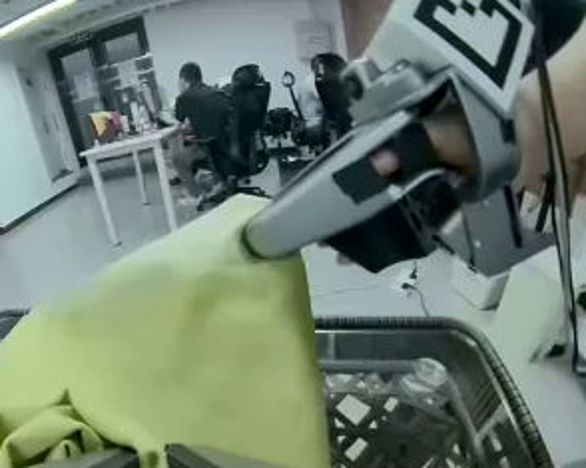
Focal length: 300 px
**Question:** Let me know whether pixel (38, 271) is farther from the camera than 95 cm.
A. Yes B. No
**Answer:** A.

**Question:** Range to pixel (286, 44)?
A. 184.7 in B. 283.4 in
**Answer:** A.

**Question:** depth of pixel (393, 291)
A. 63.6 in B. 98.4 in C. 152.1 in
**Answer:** A.

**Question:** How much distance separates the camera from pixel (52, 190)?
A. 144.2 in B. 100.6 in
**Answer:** A.

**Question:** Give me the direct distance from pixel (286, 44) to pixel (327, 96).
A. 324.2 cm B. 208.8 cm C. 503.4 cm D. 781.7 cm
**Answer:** A.

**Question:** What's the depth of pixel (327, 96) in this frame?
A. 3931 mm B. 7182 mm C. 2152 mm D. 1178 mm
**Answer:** C.

